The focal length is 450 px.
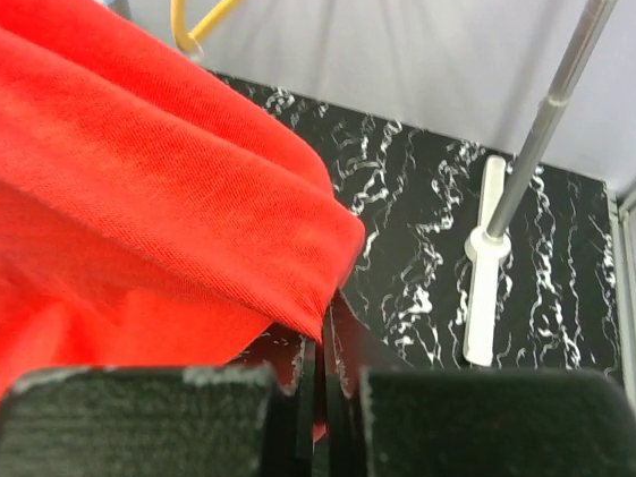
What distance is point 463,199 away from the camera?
0.70m

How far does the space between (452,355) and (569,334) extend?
0.17 metres

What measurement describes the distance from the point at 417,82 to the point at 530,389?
0.77m

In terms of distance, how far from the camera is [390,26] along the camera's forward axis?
0.68 meters

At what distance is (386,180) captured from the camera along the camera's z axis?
713mm

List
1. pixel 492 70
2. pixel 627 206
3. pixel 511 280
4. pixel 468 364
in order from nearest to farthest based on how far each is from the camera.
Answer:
1. pixel 468 364
2. pixel 511 280
3. pixel 492 70
4. pixel 627 206

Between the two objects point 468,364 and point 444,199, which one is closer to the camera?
point 468,364

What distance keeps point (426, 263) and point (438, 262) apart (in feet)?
0.06

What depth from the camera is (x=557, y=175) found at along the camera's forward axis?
754 mm

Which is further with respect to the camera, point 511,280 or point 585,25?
point 511,280

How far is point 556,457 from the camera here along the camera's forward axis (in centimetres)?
3.0

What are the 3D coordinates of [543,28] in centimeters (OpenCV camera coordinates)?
(31.8, -29.6, 61.1)

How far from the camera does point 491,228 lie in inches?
23.38

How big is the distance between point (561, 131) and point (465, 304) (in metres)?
0.36

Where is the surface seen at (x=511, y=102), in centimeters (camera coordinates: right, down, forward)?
(31.5, -22.1, 70.9)

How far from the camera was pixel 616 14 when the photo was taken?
0.57 m

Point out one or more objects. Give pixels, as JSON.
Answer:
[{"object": "red fabric", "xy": [106, 150]}]

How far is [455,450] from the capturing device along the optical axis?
0.100ft
